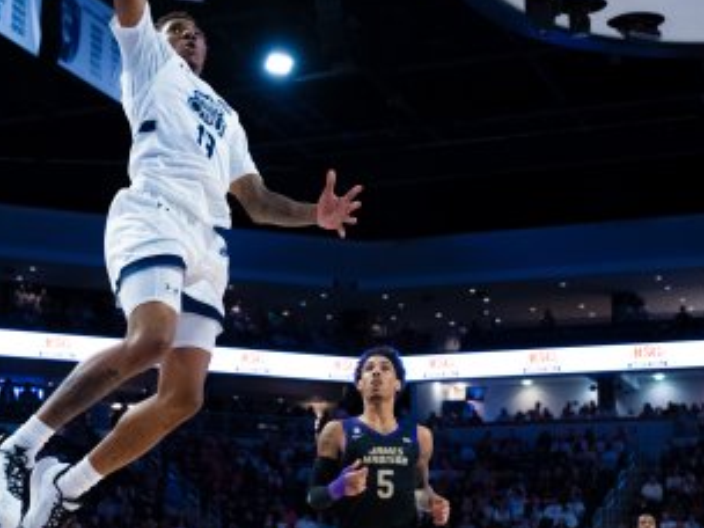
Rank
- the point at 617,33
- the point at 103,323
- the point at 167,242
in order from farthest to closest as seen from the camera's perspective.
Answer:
the point at 103,323
the point at 617,33
the point at 167,242

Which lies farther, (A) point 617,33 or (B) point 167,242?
(A) point 617,33

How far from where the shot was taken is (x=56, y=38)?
18.8 m

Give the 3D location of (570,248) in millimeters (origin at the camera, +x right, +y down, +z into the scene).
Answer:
(5514, -385, 39154)

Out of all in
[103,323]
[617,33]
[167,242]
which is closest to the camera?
[167,242]

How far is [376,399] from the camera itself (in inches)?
283

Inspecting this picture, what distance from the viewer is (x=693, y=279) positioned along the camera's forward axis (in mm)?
40725

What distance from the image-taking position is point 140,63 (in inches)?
215

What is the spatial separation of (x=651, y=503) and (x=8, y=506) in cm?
2887

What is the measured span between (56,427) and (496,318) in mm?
40306

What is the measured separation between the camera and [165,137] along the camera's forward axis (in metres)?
5.41

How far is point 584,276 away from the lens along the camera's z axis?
3993 cm

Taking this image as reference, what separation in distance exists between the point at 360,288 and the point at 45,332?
31.1 ft

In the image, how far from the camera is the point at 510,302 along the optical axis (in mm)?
43317

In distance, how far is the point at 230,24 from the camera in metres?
23.8

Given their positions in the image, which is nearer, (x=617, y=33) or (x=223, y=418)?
(x=617, y=33)

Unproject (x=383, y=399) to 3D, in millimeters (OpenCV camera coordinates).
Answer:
(142, 638, 7160)

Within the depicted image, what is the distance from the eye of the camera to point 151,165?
5.37 meters

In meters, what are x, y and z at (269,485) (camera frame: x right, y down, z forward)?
(-1.92, 5.14, 34.99)

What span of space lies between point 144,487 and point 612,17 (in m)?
20.2

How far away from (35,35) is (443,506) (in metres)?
12.3

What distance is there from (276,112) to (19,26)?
1179 centimetres
